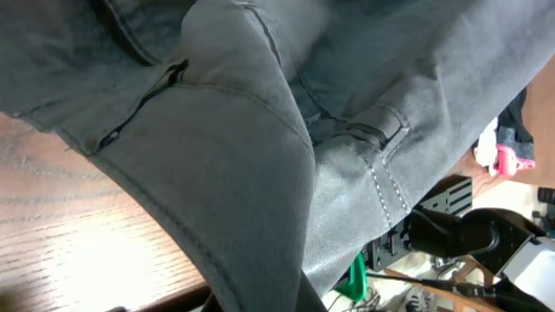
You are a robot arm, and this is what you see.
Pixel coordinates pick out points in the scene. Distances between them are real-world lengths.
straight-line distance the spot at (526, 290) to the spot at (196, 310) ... 0.363 m.
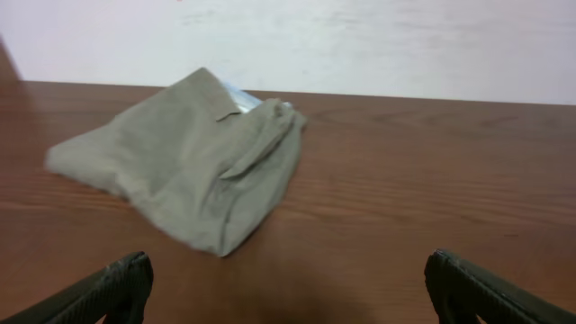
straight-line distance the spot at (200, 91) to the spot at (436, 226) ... 0.379 m.
